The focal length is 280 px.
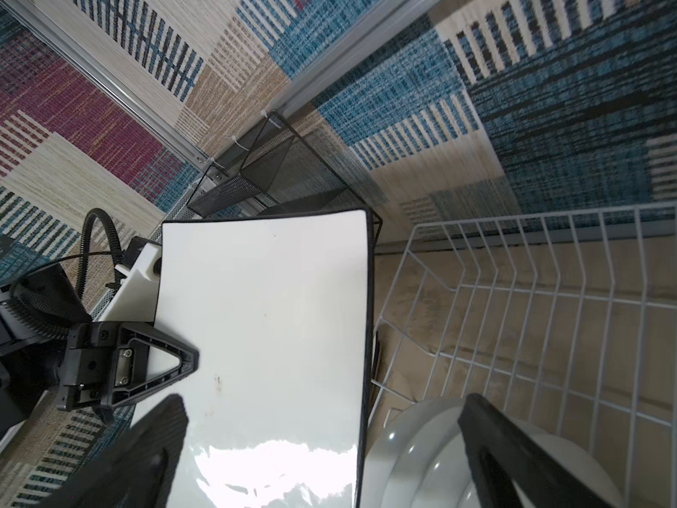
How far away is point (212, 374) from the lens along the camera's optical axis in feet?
0.729

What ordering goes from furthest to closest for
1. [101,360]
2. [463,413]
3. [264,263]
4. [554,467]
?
1. [101,360]
2. [264,263]
3. [463,413]
4. [554,467]

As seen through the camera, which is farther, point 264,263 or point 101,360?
point 101,360

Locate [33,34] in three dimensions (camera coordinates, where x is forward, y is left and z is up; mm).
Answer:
(554, 633, 427)

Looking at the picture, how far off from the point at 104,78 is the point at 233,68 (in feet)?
1.292

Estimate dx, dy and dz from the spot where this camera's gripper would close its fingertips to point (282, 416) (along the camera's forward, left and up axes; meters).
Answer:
(0.093, 0.032, -0.051)

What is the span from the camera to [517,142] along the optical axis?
15.50 inches

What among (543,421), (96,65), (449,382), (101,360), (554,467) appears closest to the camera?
(554,467)

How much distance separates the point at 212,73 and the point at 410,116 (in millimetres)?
354

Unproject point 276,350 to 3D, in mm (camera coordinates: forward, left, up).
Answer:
(198, 44, -63)

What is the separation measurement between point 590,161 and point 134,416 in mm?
567

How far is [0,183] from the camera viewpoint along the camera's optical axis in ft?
1.695

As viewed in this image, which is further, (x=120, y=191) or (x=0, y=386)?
(x=120, y=191)

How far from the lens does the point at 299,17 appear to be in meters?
0.364

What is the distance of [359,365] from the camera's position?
6.63 inches

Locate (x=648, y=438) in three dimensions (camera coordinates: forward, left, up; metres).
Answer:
(0.287, -0.292, -0.162)

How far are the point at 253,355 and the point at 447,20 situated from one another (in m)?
0.372

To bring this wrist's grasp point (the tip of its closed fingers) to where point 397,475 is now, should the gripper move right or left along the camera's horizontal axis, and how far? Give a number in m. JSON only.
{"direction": "right", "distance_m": 0.053}

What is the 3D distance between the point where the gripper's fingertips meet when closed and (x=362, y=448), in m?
0.089

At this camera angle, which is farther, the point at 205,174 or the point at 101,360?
the point at 205,174

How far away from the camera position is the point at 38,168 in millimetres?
553

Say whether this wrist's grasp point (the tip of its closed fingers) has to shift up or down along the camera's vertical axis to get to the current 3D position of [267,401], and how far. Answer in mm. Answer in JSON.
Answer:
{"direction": "down", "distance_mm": 45}

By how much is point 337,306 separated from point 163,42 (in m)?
0.565

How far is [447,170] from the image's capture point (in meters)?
0.478

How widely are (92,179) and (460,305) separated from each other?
0.801 meters

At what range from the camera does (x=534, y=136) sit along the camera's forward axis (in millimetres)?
378

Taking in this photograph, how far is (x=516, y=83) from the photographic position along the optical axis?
0.339 m
